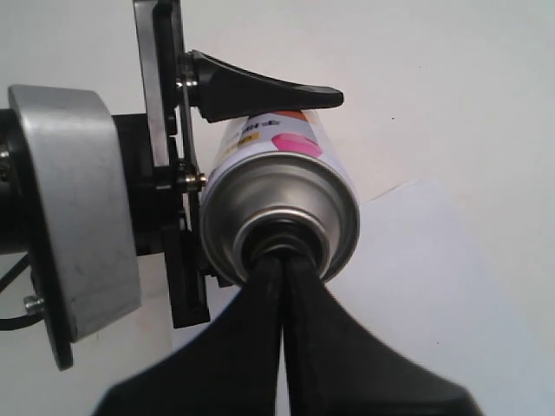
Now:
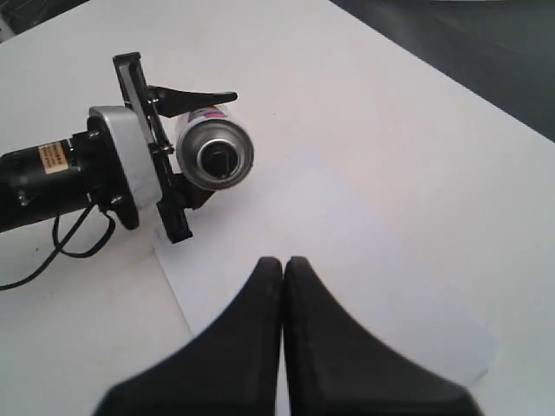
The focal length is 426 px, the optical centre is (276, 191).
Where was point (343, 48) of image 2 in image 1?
[539, 35]
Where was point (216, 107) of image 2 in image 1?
[305, 115]
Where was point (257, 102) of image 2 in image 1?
[379, 96]
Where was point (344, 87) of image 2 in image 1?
[530, 101]
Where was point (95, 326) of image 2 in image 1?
[62, 387]
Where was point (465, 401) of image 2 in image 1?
on the gripper
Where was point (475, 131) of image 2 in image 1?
out of view
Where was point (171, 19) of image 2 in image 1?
out of view
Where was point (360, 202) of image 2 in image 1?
[525, 323]
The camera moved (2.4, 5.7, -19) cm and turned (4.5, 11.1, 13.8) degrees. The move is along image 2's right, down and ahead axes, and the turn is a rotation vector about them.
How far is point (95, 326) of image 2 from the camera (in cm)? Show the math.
Match in image 1: (62, 387)
Lens distortion: small
Corrected for the turn = (62, 387) rotated by (-4.5, -11.1, -13.8) degrees = (3, 521)
Parallax in y = 521 − 326 = 195 px
Pixels from centre = 521 − 191 = 330 px
Depth = (focal length × move down − pixels from centre × move ahead) ÷ parallax = (426 × 5.7 − 330 × (-19)) ÷ 195 = (2428.2 − (-6270)) ÷ 195 = 8698.2 ÷ 195 = 44.6 cm
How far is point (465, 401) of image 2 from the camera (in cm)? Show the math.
Match in image 1: it moves with the camera, so can't triangulate
Depth ≈ 5.3 cm
